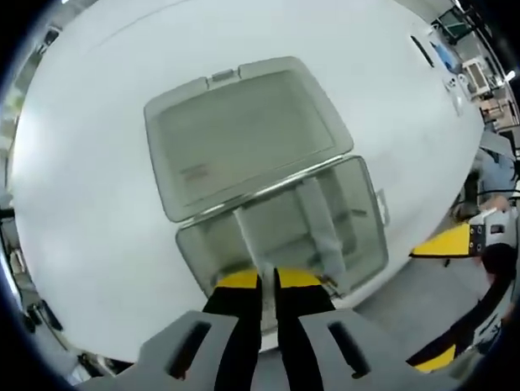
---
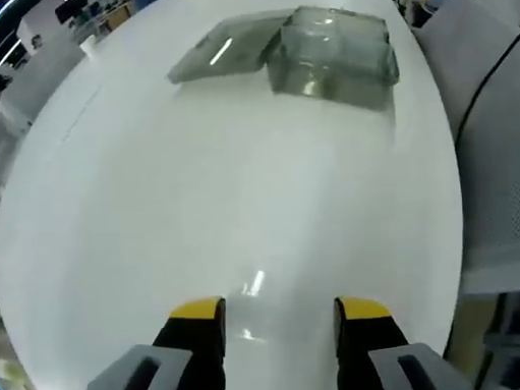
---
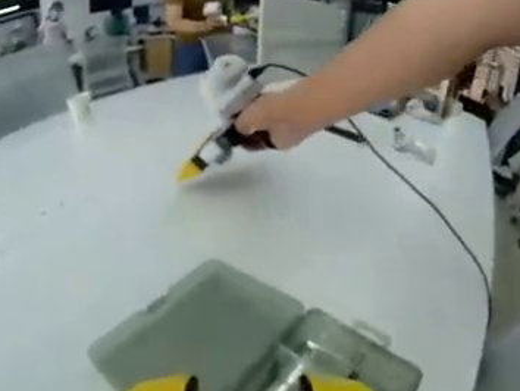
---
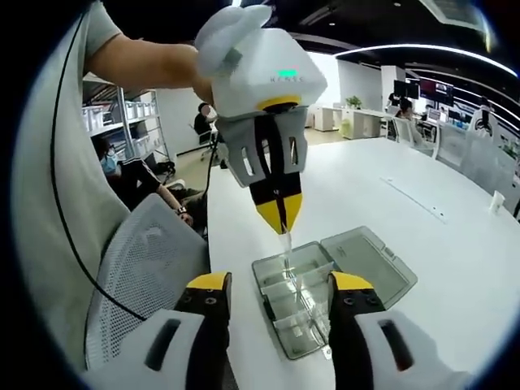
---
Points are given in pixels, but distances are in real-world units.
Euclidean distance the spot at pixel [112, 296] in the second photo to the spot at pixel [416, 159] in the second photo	30 cm.
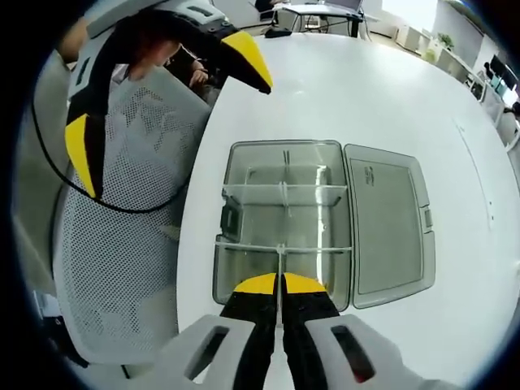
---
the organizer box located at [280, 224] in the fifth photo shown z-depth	19 cm.
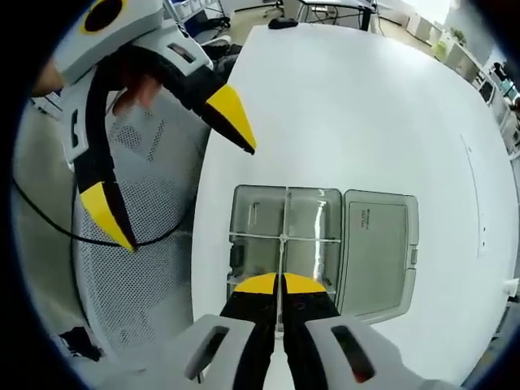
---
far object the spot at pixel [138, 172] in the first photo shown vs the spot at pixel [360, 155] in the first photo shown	The spot at pixel [360, 155] in the first photo shown.
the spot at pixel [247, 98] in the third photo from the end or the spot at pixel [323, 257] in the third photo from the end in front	The spot at pixel [247, 98] in the third photo from the end.
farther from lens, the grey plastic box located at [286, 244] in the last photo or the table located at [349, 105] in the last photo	The table.
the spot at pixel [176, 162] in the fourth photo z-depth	356 cm.
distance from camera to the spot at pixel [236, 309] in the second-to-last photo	7 cm.
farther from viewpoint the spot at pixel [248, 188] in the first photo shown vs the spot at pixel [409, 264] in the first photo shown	The spot at pixel [409, 264] in the first photo shown.
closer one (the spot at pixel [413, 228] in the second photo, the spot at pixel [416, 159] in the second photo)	The spot at pixel [413, 228] in the second photo.
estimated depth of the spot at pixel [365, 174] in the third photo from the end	56 cm.
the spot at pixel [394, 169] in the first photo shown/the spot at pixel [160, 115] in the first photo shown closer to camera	The spot at pixel [160, 115] in the first photo shown.
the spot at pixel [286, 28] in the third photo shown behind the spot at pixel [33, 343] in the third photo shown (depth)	89 cm.
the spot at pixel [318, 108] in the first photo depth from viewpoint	15 cm.
